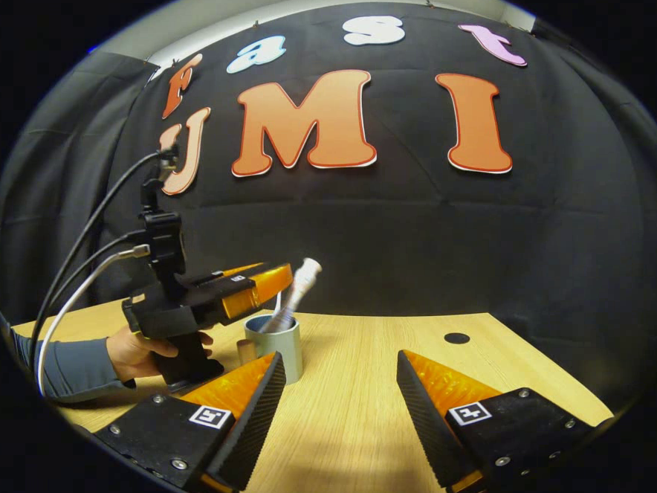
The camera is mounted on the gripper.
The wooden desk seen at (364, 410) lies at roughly 21 centimetres from the camera.
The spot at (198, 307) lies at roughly 19 centimetres from the camera.
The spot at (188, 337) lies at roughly 20 centimetres from the camera.
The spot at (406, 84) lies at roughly 40 centimetres from the camera.
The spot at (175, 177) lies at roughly 61 centimetres from the camera.
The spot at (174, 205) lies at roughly 63 centimetres from the camera.
